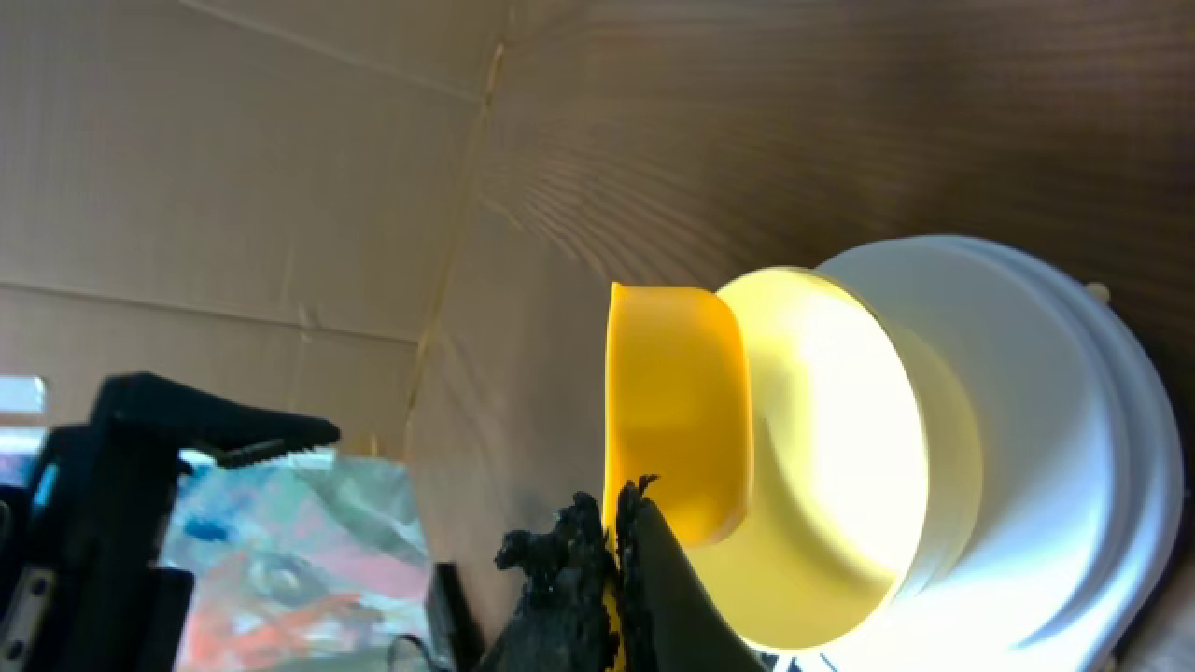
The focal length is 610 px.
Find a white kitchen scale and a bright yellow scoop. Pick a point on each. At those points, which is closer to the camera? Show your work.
White kitchen scale: pixel (1031, 607), depth ≈ 16.2 cm
Bright yellow scoop: pixel (678, 391), depth ≈ 12.8 cm
Depths: 12.8 < 16.2
Closer: bright yellow scoop
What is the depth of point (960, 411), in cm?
17.3
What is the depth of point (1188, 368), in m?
0.168
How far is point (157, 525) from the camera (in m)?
0.246
